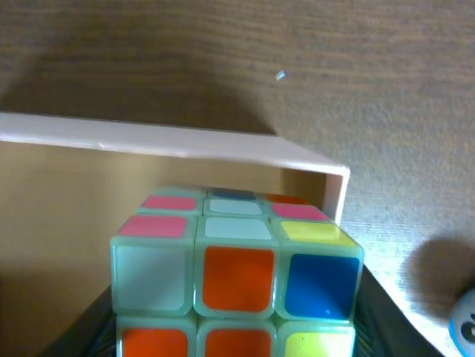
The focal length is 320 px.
required jaw opening for the cube at 153,239	1.9 centimetres
lens-to-cube at 153,239 distance	7.5 centimetres
